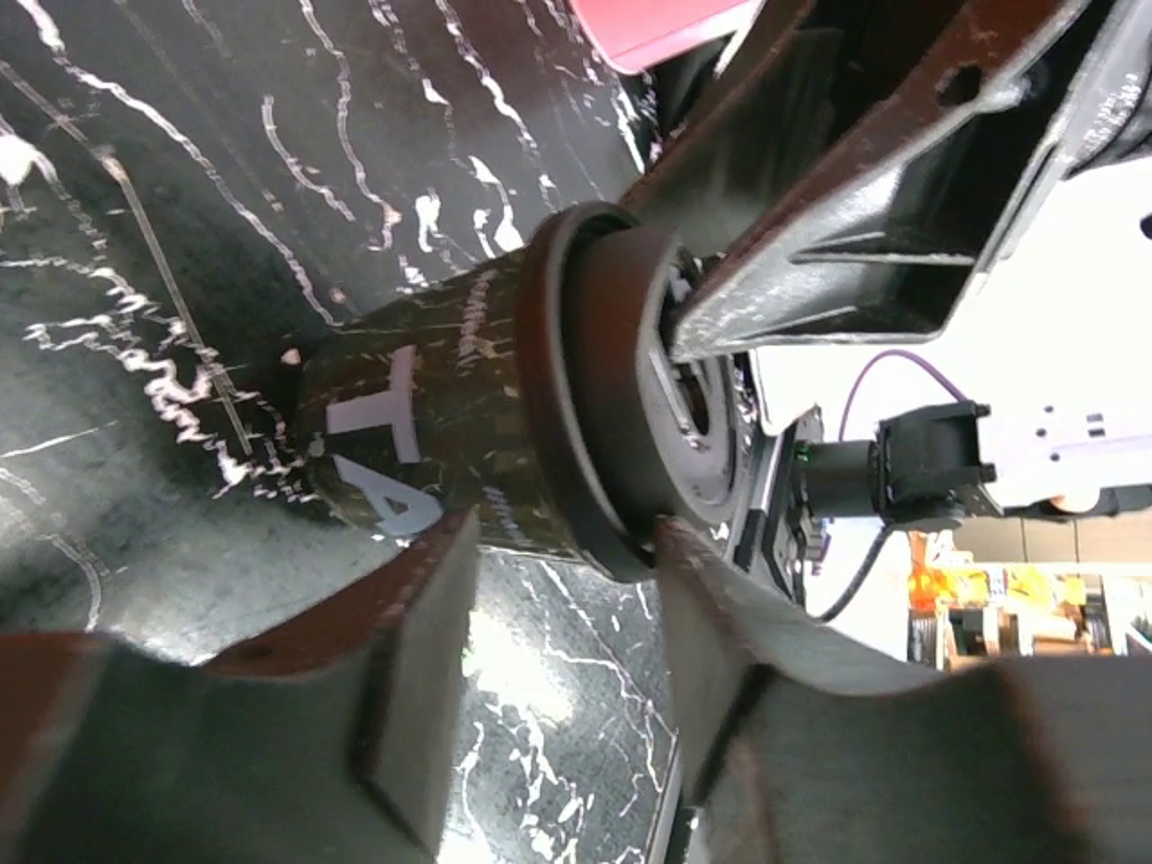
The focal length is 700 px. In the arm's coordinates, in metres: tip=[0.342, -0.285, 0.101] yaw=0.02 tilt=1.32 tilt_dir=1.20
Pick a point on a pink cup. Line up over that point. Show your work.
Pink cup: pixel (638, 35)
Spot straight below the gripper: (569, 529)
Error right in the image ≈ 0.142 m
Error up in the image ≈ 0.272 m
Image right, in the arm's axes = (cos(yaw), sin(yaw)) = (cos(0.02), sin(0.02)) = (1.000, 0.020)
Image up, in the arm's axes = (-sin(yaw), cos(yaw)) = (-0.020, 1.000)
Move = error right × image right + error up × image up = 0.142 × (1.000, 0.020) + 0.272 × (-0.020, 1.000) = (0.137, 0.275) m
Goal = tip + move = (0.342, -0.285) + (0.137, 0.275) = (0.479, -0.010) m
Length of the move = √(0.137² + 0.275²) = 0.307 m
Lined up to begin with (within 0.02 m)? 0.307 ≥ 0.02, so no
